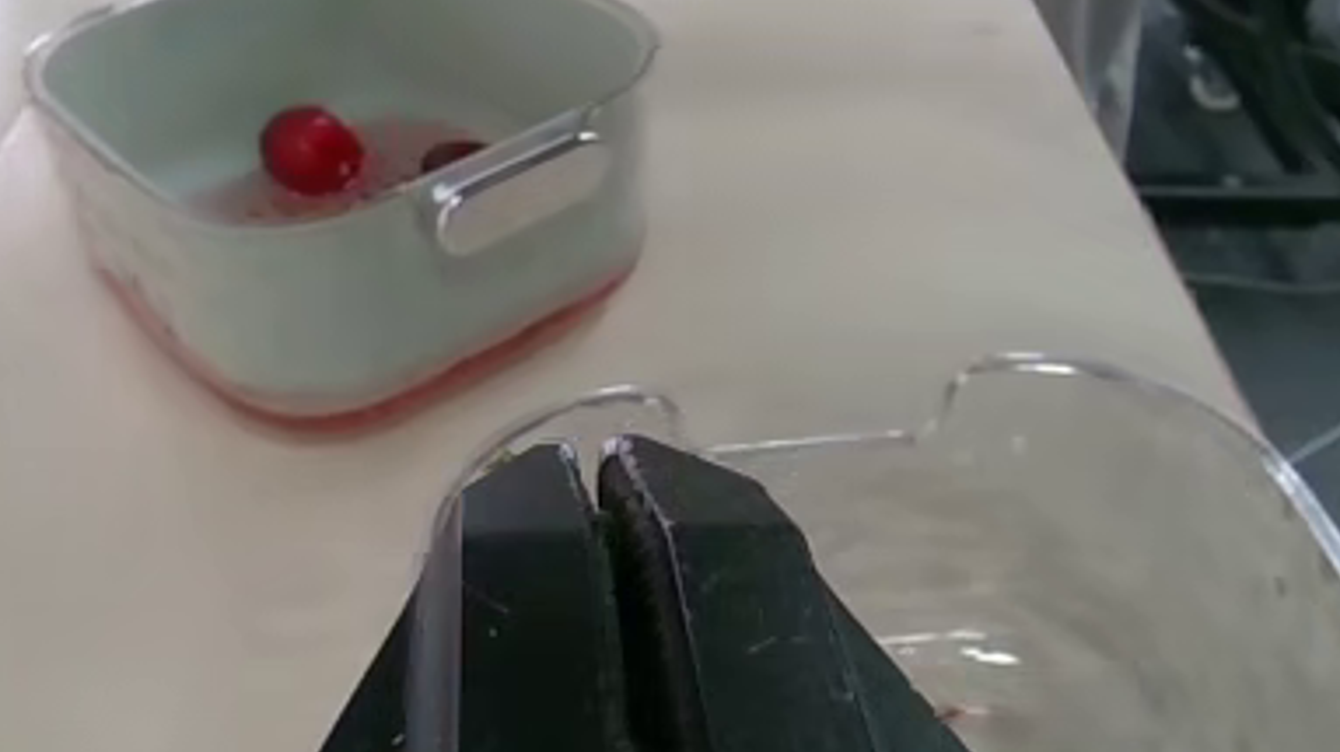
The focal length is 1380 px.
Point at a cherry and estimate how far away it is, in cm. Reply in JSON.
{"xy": [309, 155], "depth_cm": 41.8}
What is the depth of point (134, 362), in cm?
39.7
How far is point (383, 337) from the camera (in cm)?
33.9
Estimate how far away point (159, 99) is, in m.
0.42
